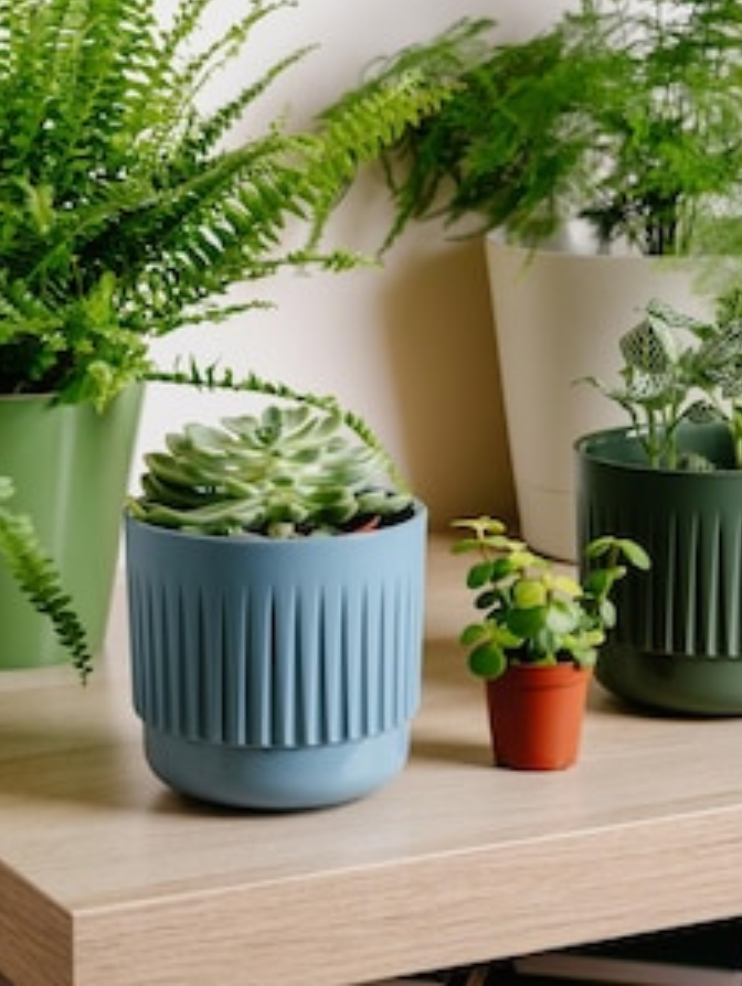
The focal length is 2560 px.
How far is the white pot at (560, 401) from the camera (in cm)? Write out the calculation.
Edges: (531, 248), (570, 558)
Actual size ≈ 17.9 cm
Size in the image = sqrt((570 - 531)^2 + (558 - 248)^2) = 312 px
Depth = focal length * actual size / size in the image = 2560 * 17.9 / 312 = 146.9 cm
